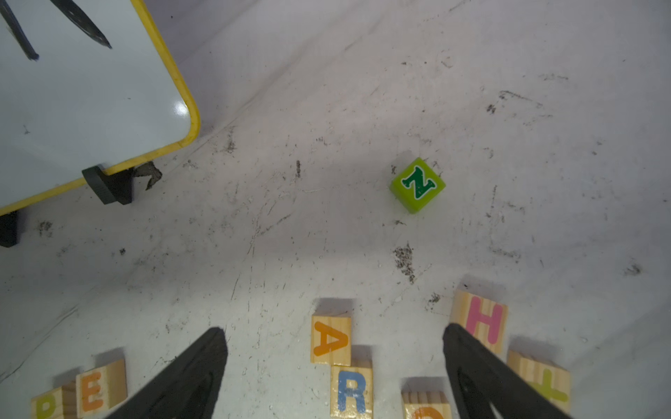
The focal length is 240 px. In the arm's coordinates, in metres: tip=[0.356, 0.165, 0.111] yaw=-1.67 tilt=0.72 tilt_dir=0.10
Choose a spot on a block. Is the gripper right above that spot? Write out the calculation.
Block: at (416, 186)
Spot straight below the gripper: (352, 303)
Offset right in the picture ≈ 0.051 m
Offset up in the picture ≈ 0.082 m
Picture right, in the arm's axes = (cos(yaw), sin(yaw)) = (cos(-1.67), sin(-1.67)) = (-0.099, -0.995)
Picture up, in the arm's axes = (-sin(yaw), cos(yaw)) = (0.995, -0.099)
Move = offset right * picture right + offset up * picture up = 0.051 * (-0.099, -0.995) + 0.082 * (0.995, -0.099) = (0.077, -0.059) m
Target = tip + move = (0.356, 0.165) + (0.077, -0.059) = (0.433, 0.106) m
Length of the move = sqrt(0.077^2 + (-0.059)^2) = 0.097 m
Lined up (within 0.02 m)? 0.097 >= 0.02, so no
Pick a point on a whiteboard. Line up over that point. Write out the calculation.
Whiteboard: at (94, 107)
Spot straight below the gripper: (352, 303)
Offset right in the picture ≈ -0.195 m
Offset up in the picture ≈ 0.139 m
Picture right, in the arm's axes = (cos(yaw), sin(yaw)) = (cos(-1.67), sin(-1.67)) = (-0.099, -0.995)
Picture up, in the arm's axes = (-sin(yaw), cos(yaw)) = (0.995, -0.099)
Move = offset right * picture right + offset up * picture up = -0.195 * (-0.099, -0.995) + 0.139 * (0.995, -0.099) = (0.158, 0.180) m
Target = tip + move = (0.356, 0.165) + (0.158, 0.180) = (0.514, 0.345) m
Length of the move = sqrt(0.158^2 + 0.180^2) = 0.240 m
Already lined up (within 0.02 m)? 0.240 >= 0.02, so no
